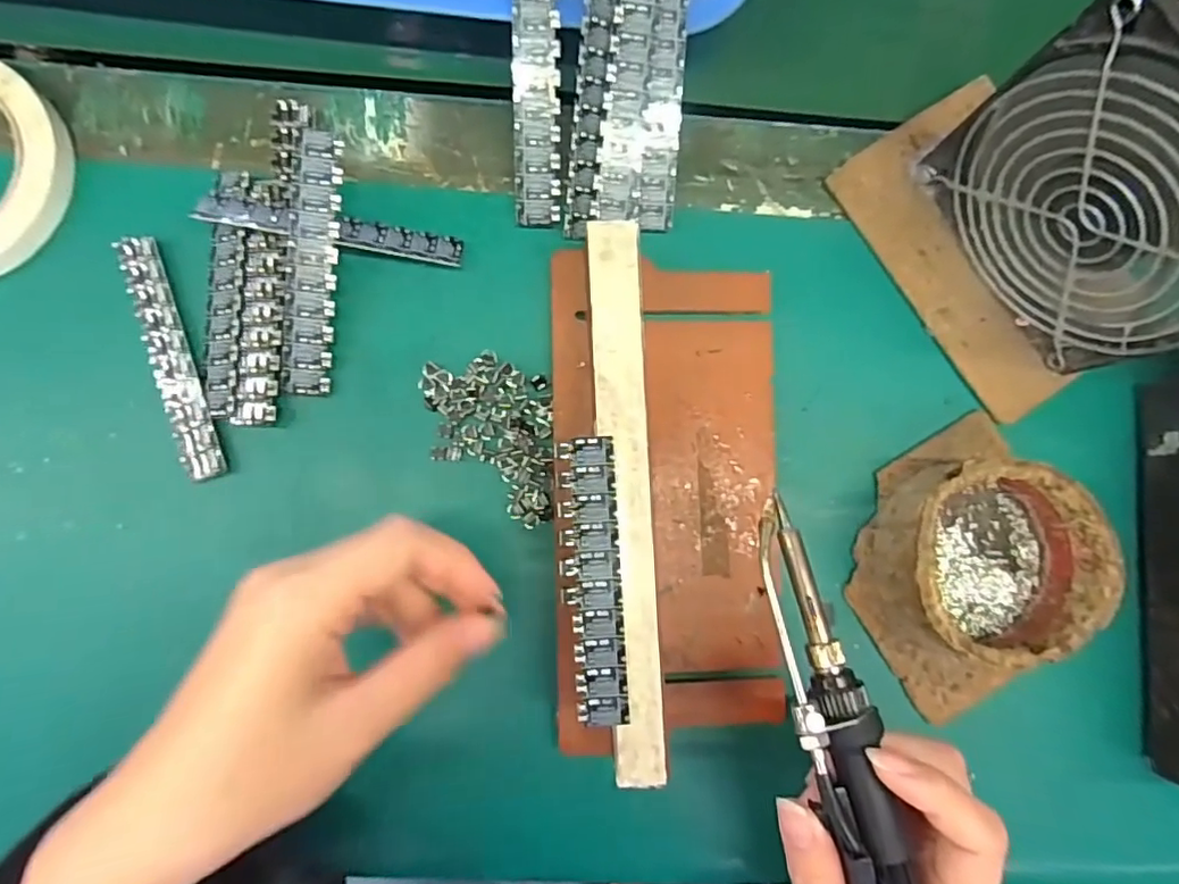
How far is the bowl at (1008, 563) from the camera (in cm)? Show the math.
Opposite edges: (915, 568), (1125, 568)
Real span ≈ 9.0 cm
Span in the image = 1125 − 915 = 210 px
Focal length ≈ 640 px
Depth = focal length × real span / span in the image = 640 × 9.0 / 210 = 27.4 cm
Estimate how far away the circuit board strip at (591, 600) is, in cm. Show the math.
Opposite edges: (582, 436), (598, 726)
Real span ≈ 11.1 cm
Span in the image = √((598 − 582)² + (726 − 436)²) = 290 px
Depth = focal length × real span / span in the image = 640 × 11.1 / 290 = 24.5 cm
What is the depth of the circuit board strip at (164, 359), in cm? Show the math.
Opposite edges: (131, 236), (209, 479)
Real span ≈ 11.1 cm
Span in the image = √((209 − 131)² + (479 − 236)²) = 255 px
Depth = focal length × real span / span in the image = 640 × 11.1 / 255 = 27.9 cm
